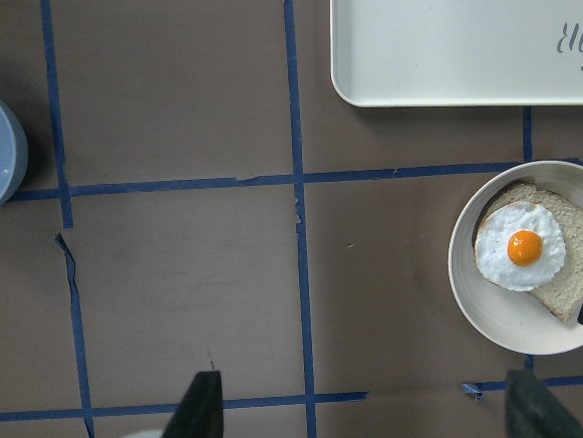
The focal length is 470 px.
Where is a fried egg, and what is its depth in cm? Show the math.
Location: (520, 249)
Edges: (477, 265), (560, 230)
Size in pixels = sqrt((560 - 477)^2 + (265 - 230)^2) = 90 px
Real size ≈ 9.0 cm
Depth = focal length * real size / size in pixels = 470 * 9.0 / 90 = 47.0 cm
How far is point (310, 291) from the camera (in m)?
0.494
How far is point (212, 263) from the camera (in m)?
0.489
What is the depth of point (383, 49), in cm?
47.2
